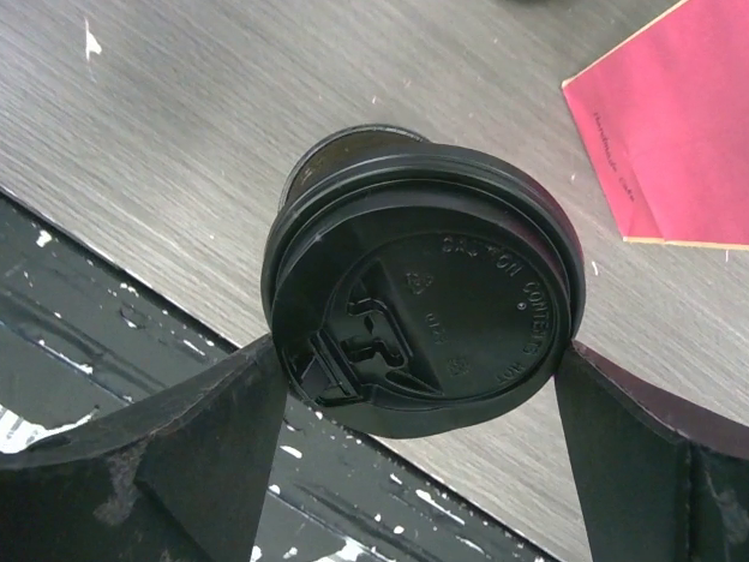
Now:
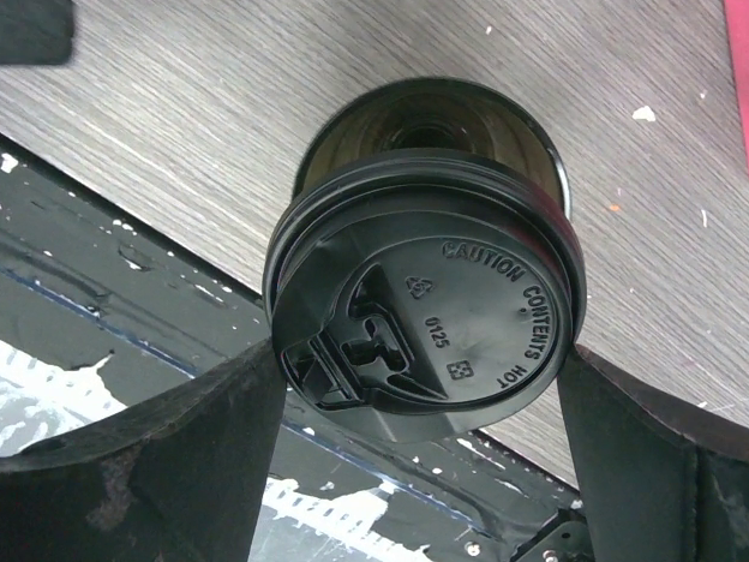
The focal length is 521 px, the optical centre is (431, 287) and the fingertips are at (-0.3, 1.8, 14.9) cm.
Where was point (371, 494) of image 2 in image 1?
[333, 561]
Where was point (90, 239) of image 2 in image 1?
[97, 301]
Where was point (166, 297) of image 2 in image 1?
[155, 353]
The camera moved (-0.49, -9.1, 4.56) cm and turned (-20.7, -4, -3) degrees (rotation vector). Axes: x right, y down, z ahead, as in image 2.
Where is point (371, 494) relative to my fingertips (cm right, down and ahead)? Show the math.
Same point in image 1: (333, 561)
Lens distortion: small
Corrected for the turn = (333, 561) rotated by (20.7, 4, 3) degrees = (371, 346)
Shift in y = 346 - 494 = -148 px
Pixels from centre = 346 - 287 = 59 px
Depth = (focal length * move down - pixels from centre * move ahead) / shift = (521 * (-9.1) - 59 * 4.56) / (-148) = (-4741.1 - 269.04) / (-148) = -5010.14 / (-148) = 33.9 cm
Right of the camera = (x - centre x) * depth / focal length = (371 - 431) * 33.9 / 521 = -3.9 cm
Down from the camera = (y - centre y) * depth / focal length = (494 - 287) * 33.9 / 521 = 13.5 cm
Offset = (right, down, depth) - fingertips = (-3.9, 13.5, 33.9) - (-0.3, 1.8, 14.9) = (-3.6, 11.7, 19.0) cm
Would the fingertips close on that exact spot? no
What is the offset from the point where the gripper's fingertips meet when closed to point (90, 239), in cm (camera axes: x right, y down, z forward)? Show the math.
Same point in image 1: (97, 301)
Lens distortion: small
Corrected for the turn = (97, 301) rotated by (20.7, 4, 3) degrees = (132, 92)
Shift in y = 92 - 239 = -147 px
Pixels from centre = 92 - 287 = -195 px
Depth = (focal length * move down - pixels from centre * move ahead) / shift = (521 * (-9.1) - (-195) * 4.56) / (-147) = (-4741.1 - (-889.2)) / (-147) = -3851.9 / (-147) = 26.2 cm
Right of the camera ≈ -17.4 cm
Down from the camera ≈ -2.4 cm
Offset = (right, down, depth) - fingertips = (-17.4, -2.4, 26.2) - (-0.3, 1.8, 14.9) = (-17.1, -4.2, 11.3) cm
Would the fingertips close on that exact spot? no
